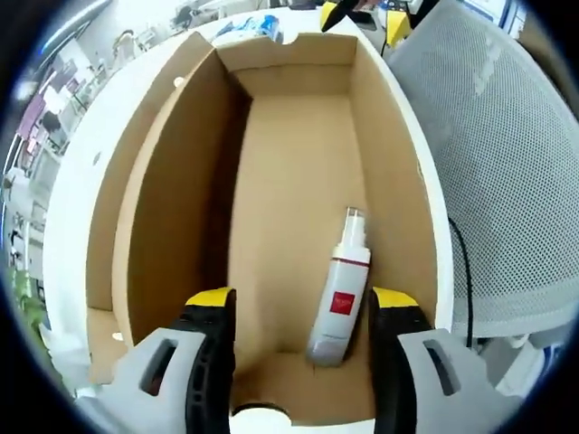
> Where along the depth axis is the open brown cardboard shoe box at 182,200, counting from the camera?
12.6 centimeters
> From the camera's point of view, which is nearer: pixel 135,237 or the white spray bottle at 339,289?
pixel 135,237
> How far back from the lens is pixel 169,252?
10.9 centimeters
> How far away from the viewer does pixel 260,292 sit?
14.6 centimeters
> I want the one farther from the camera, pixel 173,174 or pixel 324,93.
pixel 324,93
